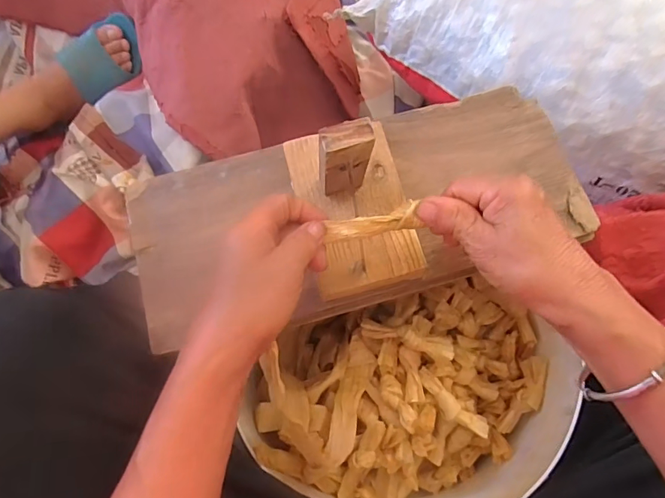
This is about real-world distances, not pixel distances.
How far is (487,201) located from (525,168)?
0.14 m

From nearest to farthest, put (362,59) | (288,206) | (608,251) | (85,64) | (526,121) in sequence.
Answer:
(288,206) < (526,121) < (608,251) < (85,64) < (362,59)

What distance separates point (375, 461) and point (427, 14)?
54.3 cm

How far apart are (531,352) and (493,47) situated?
14.65 inches

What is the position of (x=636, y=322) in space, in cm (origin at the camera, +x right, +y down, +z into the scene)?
(17.8, 4.3, 28.0)

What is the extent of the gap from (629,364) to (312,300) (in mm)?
219

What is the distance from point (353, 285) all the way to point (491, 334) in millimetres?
202

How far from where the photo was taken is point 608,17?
530mm

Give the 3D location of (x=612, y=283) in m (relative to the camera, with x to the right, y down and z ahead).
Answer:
(0.175, 0.022, 0.297)

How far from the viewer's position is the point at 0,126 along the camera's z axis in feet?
2.19

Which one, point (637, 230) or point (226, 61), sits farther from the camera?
point (226, 61)

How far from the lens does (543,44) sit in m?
0.56

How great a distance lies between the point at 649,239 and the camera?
46.8cm

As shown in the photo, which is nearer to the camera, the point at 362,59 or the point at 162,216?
the point at 162,216

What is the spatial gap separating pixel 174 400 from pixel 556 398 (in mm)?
335

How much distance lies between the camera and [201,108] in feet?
2.01

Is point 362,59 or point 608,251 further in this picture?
point 362,59

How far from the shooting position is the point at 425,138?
437 mm

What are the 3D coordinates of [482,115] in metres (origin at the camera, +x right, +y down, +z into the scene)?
(0.140, -0.124, 0.443)

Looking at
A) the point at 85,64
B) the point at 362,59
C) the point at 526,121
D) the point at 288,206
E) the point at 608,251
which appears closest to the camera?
the point at 288,206

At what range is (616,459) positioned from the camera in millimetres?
366

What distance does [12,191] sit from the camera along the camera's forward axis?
732 mm

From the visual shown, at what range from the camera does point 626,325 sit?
0.28 m
